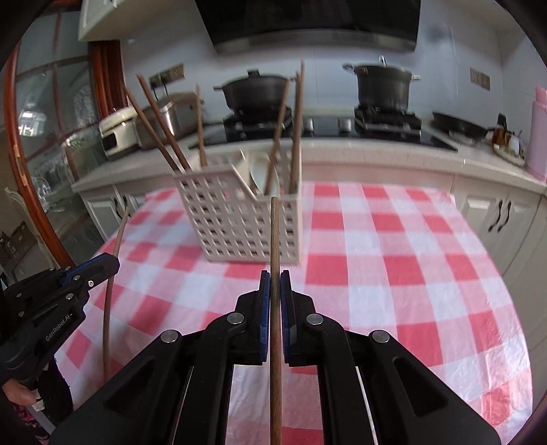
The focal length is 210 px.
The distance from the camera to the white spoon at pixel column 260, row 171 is 27.9 centimetres.
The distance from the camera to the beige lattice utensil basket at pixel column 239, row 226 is 25.9 centimetres.
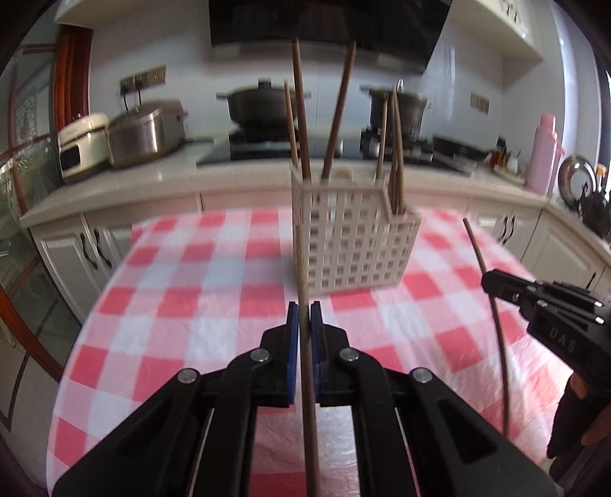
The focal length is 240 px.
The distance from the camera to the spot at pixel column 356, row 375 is 7.0 centimetres.
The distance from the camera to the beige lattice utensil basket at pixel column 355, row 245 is 25.9 centimetres.
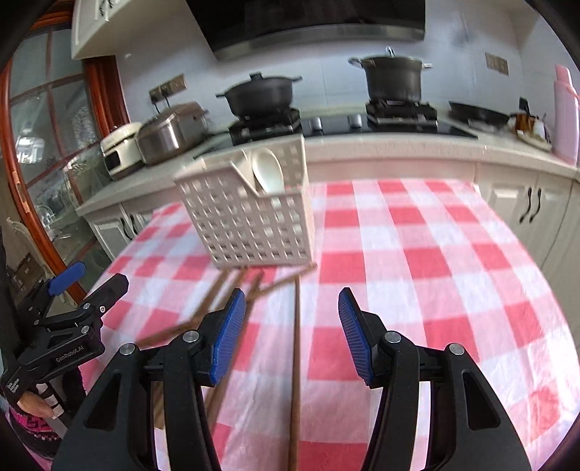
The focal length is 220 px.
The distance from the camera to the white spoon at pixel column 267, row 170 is 28.0 centimetres.
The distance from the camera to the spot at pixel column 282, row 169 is 28.8 centimetres.
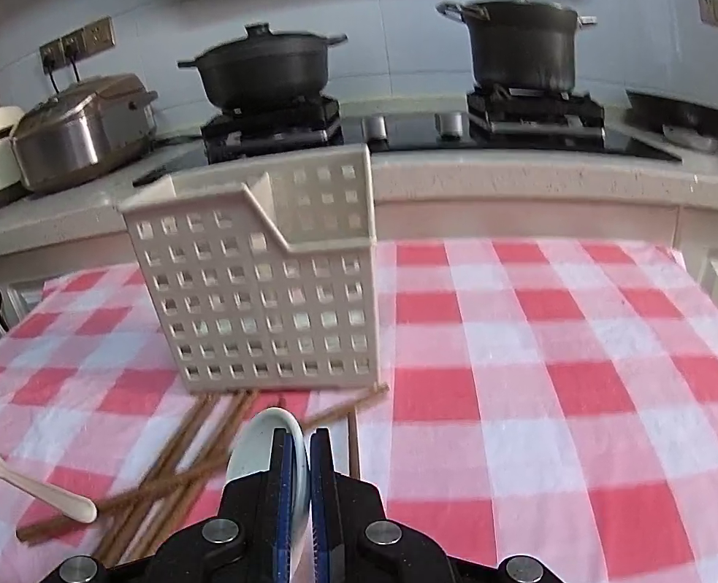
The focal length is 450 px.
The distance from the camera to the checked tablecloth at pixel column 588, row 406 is 26.7 centimetres.
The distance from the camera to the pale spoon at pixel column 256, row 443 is 12.9 centimetres.
